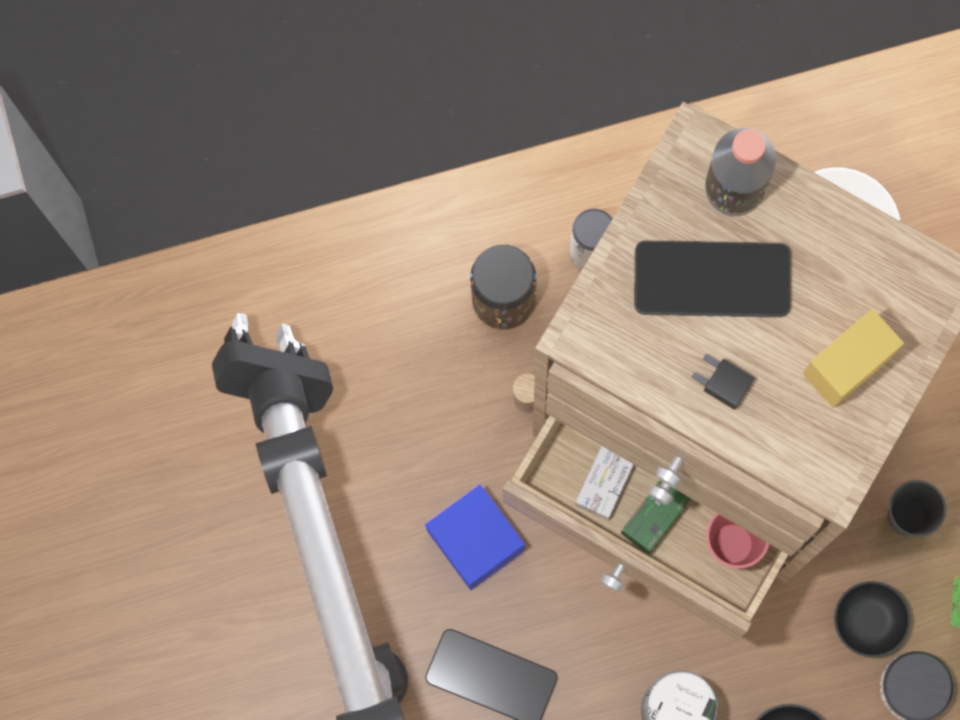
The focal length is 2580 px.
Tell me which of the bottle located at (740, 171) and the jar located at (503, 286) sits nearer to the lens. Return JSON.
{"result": "bottle"}

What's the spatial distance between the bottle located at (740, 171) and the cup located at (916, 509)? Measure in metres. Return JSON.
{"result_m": 0.82}

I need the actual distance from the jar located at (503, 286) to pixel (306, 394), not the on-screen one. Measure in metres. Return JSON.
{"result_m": 0.27}

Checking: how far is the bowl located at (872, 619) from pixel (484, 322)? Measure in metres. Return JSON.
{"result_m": 0.60}

